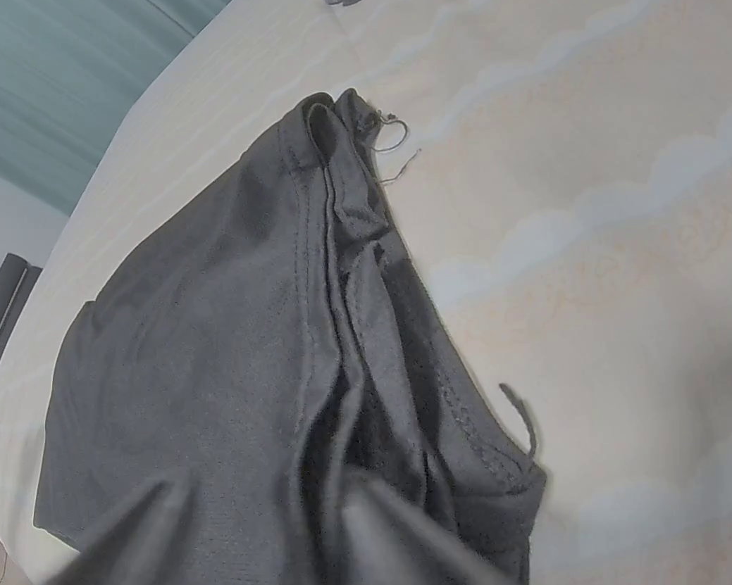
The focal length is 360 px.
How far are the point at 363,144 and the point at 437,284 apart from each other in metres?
0.081

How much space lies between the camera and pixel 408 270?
13.1 cm

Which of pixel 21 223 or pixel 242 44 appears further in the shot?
pixel 21 223

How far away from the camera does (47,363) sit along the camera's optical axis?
1.116 feet

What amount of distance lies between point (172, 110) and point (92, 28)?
1.309 metres

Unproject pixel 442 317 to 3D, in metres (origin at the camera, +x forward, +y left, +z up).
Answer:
(0.119, -0.024, -0.008)

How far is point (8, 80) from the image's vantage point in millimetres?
1096

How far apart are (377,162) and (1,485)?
54.4 centimetres

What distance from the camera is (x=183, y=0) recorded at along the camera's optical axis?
1.102 metres

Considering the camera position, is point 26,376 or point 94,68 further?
point 94,68

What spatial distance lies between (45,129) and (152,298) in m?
2.217

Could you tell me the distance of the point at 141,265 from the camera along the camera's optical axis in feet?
0.720

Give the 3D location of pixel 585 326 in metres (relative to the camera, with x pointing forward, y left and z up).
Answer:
(0.095, -0.059, -0.009)

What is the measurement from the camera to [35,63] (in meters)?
1.093

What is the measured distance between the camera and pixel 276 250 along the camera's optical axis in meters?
0.152

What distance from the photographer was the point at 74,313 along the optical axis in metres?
0.352

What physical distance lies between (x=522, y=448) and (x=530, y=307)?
0.038 metres

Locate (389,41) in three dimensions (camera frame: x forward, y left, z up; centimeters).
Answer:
(21.0, -2.3, 15.7)

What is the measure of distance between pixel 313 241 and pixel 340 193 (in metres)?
0.025

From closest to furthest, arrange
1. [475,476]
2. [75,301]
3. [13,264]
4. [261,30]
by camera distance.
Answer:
[475,476]
[75,301]
[261,30]
[13,264]

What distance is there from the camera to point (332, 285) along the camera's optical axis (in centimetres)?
12.8

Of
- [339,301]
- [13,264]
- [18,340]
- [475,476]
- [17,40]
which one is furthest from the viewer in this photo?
[13,264]

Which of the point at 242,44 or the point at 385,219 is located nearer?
the point at 385,219
